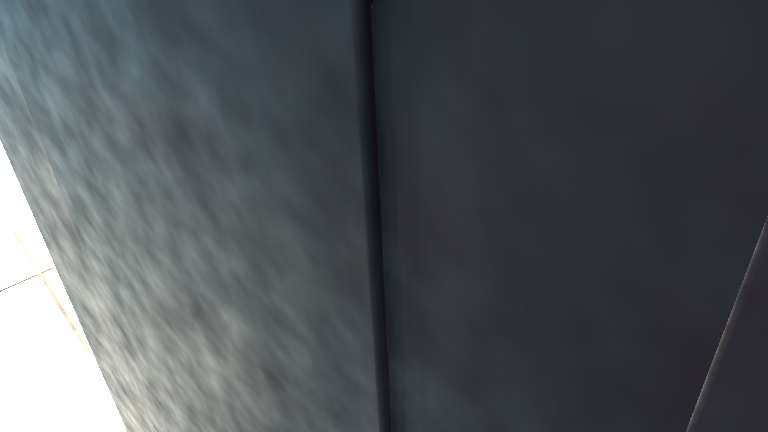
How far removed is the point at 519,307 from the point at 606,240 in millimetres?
32

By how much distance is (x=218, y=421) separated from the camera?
371mm

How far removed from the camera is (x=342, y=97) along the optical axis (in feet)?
0.513

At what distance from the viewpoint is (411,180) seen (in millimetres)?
161

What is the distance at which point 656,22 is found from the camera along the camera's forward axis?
10.1cm

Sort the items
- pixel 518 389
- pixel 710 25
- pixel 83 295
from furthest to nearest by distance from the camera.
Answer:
pixel 83 295, pixel 518 389, pixel 710 25

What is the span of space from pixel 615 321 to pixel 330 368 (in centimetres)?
11.7

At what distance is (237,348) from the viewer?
29.2cm

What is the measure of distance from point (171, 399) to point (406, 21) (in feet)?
1.151

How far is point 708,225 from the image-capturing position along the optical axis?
0.363ft

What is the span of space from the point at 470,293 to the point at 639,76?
0.234 ft

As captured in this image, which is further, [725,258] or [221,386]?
[221,386]

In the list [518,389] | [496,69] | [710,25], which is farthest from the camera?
[518,389]

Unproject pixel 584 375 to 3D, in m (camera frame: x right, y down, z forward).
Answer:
(0.041, 0.033, 0.149)

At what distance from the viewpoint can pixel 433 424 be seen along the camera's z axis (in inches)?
8.21

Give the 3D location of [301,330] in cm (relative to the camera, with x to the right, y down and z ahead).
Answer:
(-2.7, 3.7, 23.4)

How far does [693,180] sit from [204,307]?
0.228m

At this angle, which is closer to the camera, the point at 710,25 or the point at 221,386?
the point at 710,25

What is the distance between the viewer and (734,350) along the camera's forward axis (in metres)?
0.112

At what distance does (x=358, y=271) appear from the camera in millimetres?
188

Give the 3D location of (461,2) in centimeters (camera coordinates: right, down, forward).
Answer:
(1.3, -3.7, 12.6)

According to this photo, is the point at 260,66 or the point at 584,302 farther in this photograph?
the point at 260,66

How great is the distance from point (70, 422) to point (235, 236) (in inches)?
25.06
